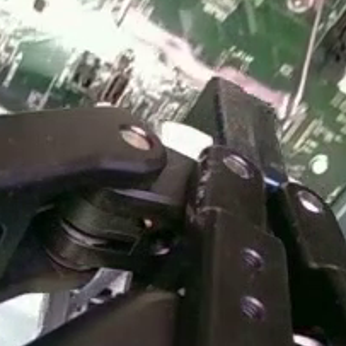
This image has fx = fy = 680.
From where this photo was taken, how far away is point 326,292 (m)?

About 0.101 m.

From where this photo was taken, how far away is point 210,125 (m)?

About 0.151 m.

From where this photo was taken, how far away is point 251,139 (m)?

About 0.147 m.

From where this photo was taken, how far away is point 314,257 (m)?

About 0.111 m.

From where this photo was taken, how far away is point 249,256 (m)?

About 0.094 m.

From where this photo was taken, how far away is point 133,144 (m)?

About 0.116 m.

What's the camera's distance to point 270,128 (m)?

About 0.155 m.

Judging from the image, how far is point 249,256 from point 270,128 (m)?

About 0.066 m.

